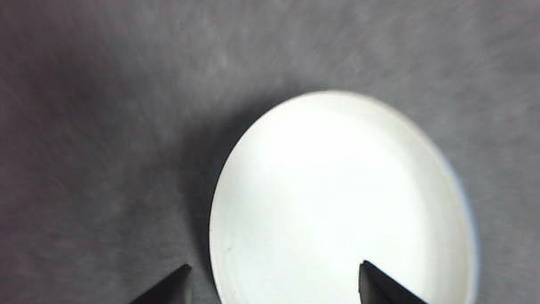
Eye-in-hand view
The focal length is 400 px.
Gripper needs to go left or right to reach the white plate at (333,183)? Right for the white plate at (333,183).
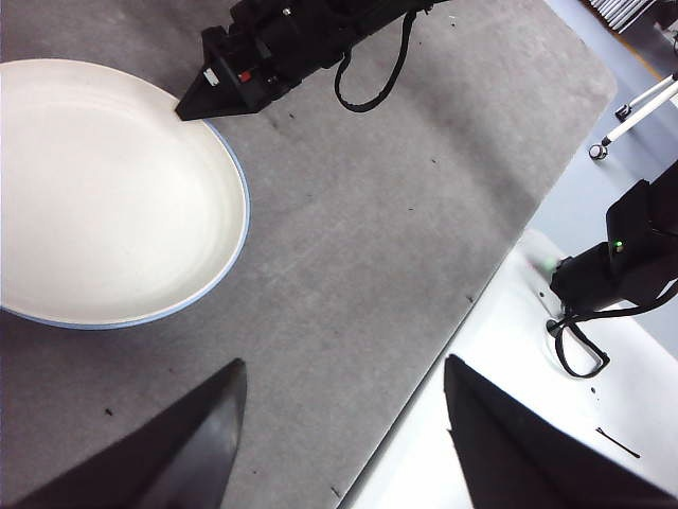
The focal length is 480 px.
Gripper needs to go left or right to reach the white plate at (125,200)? Left for the white plate at (125,200).
